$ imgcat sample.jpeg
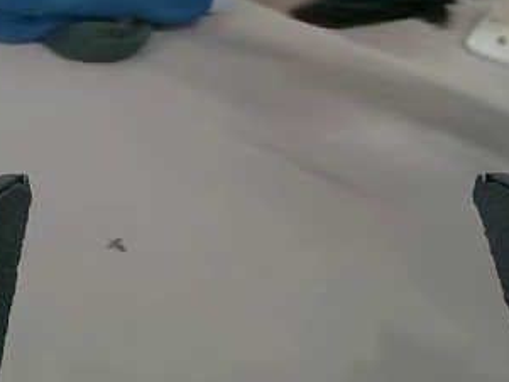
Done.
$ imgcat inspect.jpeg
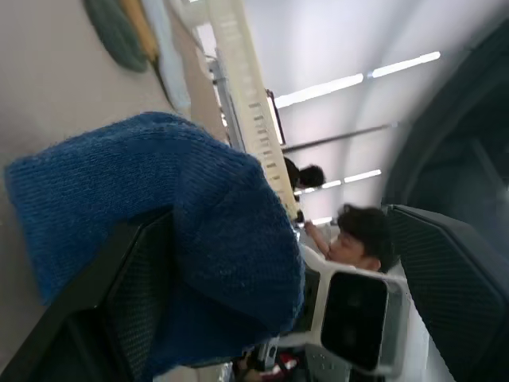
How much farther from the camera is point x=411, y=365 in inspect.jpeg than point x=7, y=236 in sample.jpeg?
0.042 m
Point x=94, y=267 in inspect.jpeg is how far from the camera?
about 0.064 m
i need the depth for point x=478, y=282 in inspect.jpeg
about 0.061 m
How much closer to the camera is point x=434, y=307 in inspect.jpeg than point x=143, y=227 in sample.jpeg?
0.208 m
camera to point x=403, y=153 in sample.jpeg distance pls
about 0.375 m
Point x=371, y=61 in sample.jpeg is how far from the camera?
about 0.459 m
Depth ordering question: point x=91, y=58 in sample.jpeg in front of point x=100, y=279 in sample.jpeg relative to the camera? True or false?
false
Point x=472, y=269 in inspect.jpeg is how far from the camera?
about 0.062 m
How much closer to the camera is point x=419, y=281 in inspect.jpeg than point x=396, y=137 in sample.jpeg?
0.303 m
